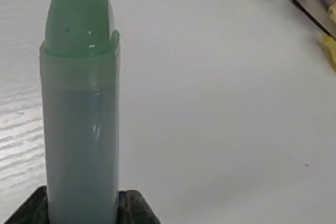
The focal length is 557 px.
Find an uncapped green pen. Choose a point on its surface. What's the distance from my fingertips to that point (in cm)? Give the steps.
Where the fingertips would meet: pixel (88, 199), depth: about 14.9 cm
Uncapped green pen: pixel (79, 201), depth: about 10.4 cm
Ahead = object depth - fingertip depth = 10.4 - 14.9 = -4.5 cm
Right of the fingertips: about 0.0 cm
Down from the fingertips: about -0.4 cm
Total distance = sqrt(ahead^2 + right^2 + down^2) = sqrt((-4.5)^2 + 0.0^2 + (-0.4)^2) = 4.5 cm
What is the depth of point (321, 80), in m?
0.411
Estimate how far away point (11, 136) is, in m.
0.273
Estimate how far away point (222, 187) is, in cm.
32.3
